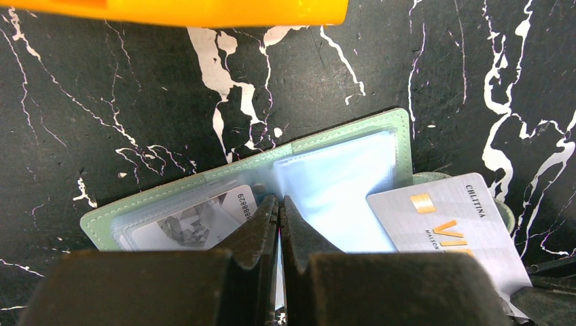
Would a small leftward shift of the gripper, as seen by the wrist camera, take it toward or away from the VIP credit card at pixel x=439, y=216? Away from
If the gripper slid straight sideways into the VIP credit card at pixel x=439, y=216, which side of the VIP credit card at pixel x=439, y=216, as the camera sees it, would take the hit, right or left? Left
